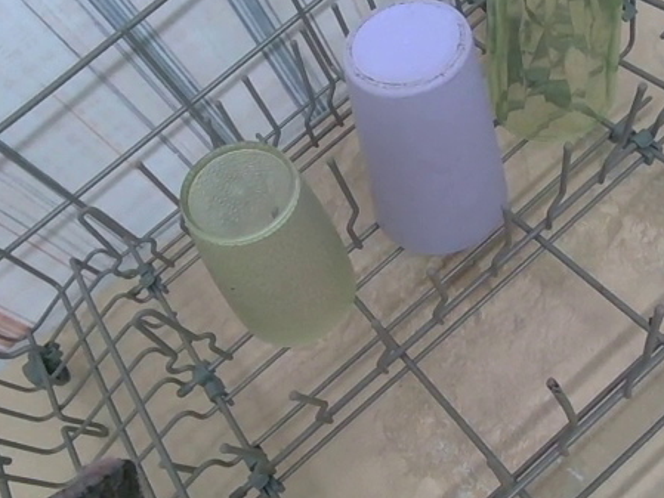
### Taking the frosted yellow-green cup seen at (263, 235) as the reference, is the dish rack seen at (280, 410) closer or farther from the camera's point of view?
farther

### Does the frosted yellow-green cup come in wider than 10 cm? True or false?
false

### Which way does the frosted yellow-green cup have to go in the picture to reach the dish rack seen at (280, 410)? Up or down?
down

